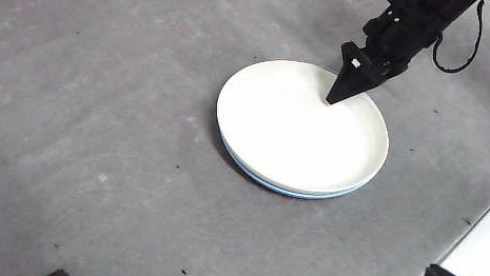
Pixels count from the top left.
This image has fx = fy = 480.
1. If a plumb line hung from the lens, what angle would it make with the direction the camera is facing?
about 38 degrees
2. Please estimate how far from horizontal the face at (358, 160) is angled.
about 9 degrees
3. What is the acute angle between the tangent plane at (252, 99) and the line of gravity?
about 75 degrees
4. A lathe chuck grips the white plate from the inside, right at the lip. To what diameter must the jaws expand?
about 0.185 m
